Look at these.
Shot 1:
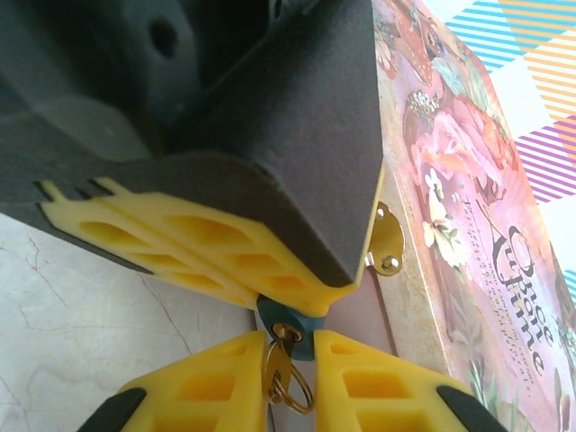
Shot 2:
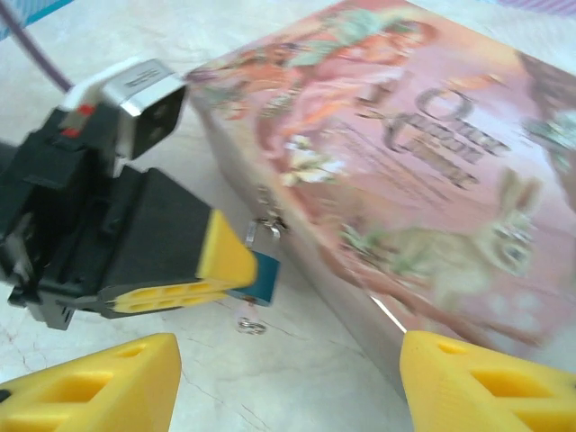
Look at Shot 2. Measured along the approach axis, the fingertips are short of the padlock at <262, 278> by 0.083 metres.
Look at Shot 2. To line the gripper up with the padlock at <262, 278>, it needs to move 0.013 metres left.
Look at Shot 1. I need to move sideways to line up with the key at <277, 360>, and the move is 0.003 metres left.
